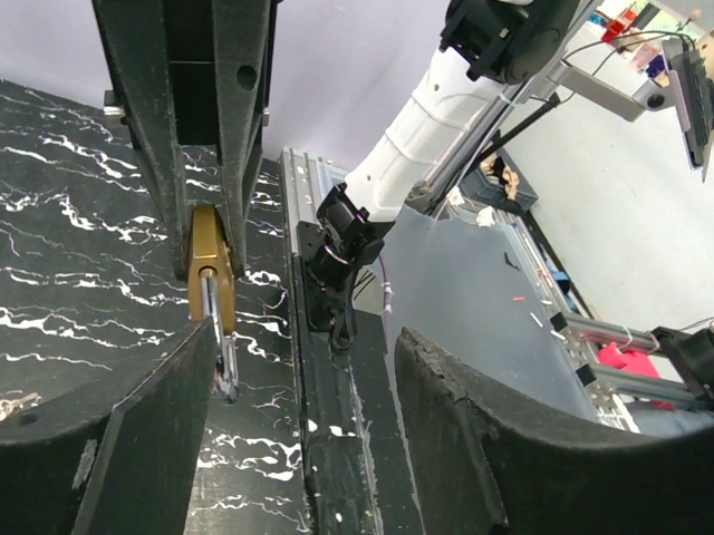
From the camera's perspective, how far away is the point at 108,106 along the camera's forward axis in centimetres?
22.0

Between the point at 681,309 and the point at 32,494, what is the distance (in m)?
2.619

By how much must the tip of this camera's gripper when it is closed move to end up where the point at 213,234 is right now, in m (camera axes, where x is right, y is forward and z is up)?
(-0.039, 0.037, 0.032)

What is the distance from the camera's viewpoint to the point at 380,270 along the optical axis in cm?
75.7

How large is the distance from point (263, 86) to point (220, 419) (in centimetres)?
36.6

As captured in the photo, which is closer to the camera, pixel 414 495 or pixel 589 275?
pixel 414 495

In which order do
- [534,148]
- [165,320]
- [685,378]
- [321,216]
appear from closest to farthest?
[165,320] < [321,216] < [685,378] < [534,148]

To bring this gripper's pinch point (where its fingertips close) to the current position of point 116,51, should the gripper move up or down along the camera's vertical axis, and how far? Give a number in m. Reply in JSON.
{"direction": "up", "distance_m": 0.097}

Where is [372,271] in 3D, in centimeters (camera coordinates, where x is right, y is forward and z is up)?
(2.1, 73.7, -0.6)

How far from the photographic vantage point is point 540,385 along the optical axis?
76.9 cm

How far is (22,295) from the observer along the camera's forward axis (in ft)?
1.470

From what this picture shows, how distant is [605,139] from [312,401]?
8.973ft

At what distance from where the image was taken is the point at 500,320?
832 millimetres

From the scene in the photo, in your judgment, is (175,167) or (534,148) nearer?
(175,167)

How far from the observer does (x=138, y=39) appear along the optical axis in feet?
0.541

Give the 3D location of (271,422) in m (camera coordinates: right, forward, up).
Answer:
(-0.090, 0.497, -0.163)

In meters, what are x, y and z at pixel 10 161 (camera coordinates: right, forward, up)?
(-0.423, 0.547, 0.131)

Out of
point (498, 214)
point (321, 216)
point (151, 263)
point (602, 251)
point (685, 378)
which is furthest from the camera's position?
point (602, 251)

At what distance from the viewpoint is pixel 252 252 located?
650 mm

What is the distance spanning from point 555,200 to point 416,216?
2.274 meters

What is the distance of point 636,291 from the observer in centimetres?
240.8

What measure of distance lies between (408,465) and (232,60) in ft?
1.582

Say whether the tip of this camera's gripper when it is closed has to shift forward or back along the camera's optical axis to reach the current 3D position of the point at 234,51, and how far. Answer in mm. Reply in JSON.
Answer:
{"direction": "forward", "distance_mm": 29}

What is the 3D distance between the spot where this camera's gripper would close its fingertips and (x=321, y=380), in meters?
0.430

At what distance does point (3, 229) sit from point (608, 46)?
324.7 cm

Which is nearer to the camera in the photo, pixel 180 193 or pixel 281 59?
pixel 180 193

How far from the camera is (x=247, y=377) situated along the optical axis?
20.36 inches
